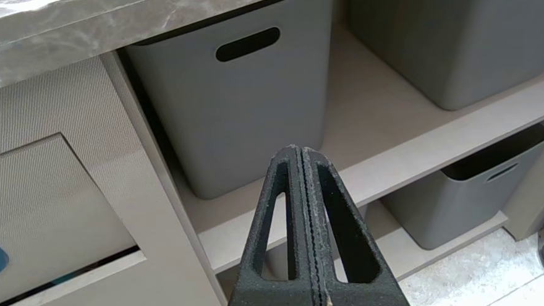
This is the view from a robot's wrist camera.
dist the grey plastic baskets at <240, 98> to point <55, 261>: 0.289 m
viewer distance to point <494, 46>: 0.643 m
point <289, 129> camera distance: 0.616 m
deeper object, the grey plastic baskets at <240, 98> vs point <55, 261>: the grey plastic baskets at <240, 98>
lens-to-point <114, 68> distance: 0.302 m
